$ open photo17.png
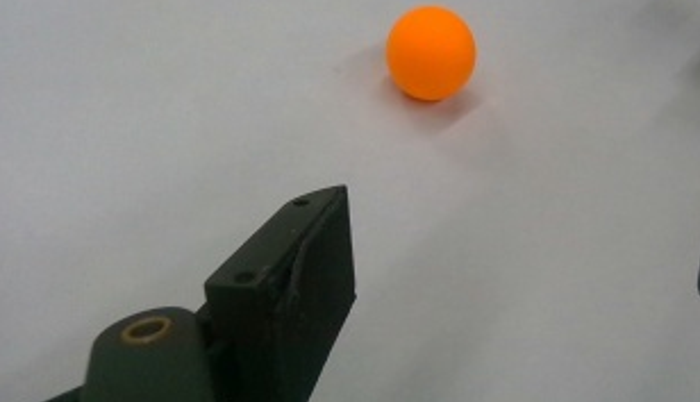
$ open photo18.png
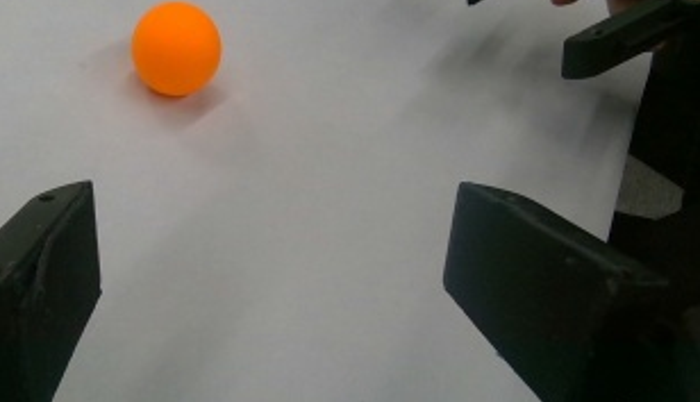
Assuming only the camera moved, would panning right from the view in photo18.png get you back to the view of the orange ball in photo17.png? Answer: No.
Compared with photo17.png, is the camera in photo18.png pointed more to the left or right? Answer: Right.
